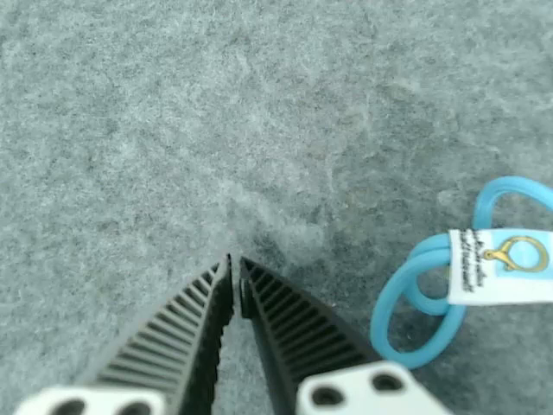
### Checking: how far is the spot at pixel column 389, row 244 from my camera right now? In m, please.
About 0.150 meters.

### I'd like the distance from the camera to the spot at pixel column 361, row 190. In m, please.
About 0.156 meters.

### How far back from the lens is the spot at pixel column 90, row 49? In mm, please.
About 186 millimeters.

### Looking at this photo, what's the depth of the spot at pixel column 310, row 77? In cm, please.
About 17.0 centimeters.

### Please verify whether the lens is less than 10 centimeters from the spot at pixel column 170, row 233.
No.

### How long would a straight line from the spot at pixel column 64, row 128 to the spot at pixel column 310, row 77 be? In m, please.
About 0.112 meters.

